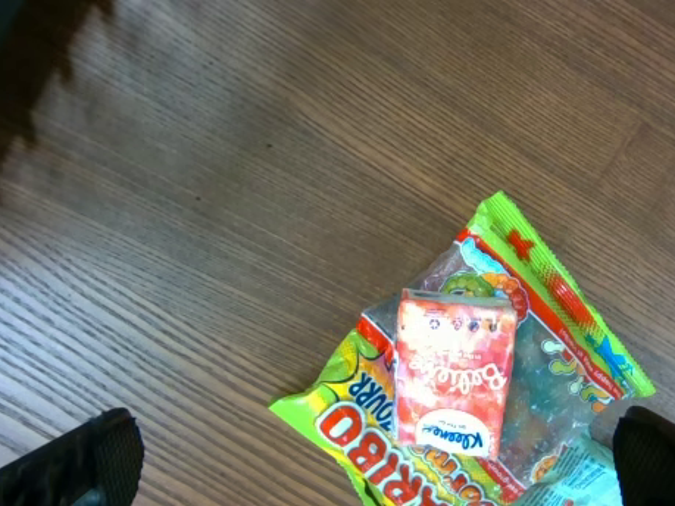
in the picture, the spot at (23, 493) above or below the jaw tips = below
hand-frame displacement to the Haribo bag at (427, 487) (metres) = 0.025 right; 0.142 down; 0.102 forward
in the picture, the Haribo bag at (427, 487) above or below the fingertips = below
